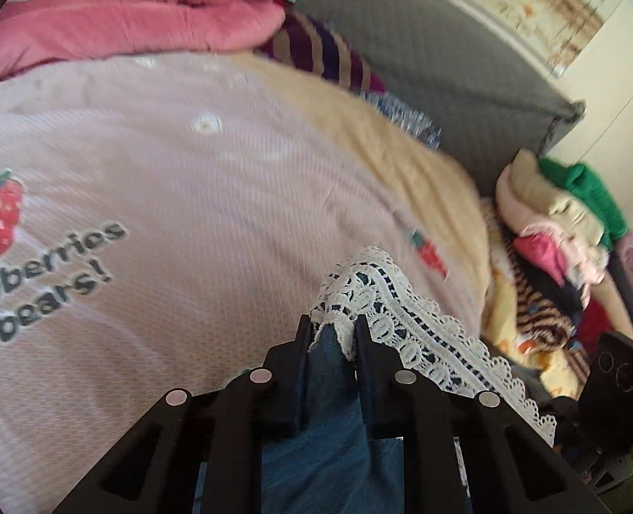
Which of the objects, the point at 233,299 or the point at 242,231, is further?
the point at 242,231

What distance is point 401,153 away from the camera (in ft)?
1.880

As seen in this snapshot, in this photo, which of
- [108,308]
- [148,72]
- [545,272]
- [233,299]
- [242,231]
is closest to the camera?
[108,308]

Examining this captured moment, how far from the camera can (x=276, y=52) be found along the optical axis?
0.650m

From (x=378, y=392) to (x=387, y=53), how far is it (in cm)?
120.5

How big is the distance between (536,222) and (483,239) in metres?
0.196

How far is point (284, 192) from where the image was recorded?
0.265m

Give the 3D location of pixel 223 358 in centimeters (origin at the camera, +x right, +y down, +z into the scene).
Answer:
(-5.7, 6.0, 15.2)

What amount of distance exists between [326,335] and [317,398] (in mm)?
26

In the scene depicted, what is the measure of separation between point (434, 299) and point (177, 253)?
10.16 inches

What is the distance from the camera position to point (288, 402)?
0.222 feet

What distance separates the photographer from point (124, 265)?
0.497 ft

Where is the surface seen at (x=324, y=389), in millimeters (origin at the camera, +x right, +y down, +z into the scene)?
(3, 50, 95)

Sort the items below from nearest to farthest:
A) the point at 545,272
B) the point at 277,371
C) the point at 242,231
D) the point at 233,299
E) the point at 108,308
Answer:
the point at 277,371 < the point at 108,308 < the point at 233,299 < the point at 242,231 < the point at 545,272

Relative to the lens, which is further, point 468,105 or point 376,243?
point 468,105

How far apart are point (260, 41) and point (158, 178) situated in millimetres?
703

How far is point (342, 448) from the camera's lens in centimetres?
8.6

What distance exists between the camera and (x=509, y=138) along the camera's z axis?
0.799 meters

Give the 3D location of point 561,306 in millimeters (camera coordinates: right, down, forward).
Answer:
(571, 117, 449)

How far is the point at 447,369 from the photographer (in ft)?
0.372

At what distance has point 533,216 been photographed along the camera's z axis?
1.815ft

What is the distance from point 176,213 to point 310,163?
0.181m
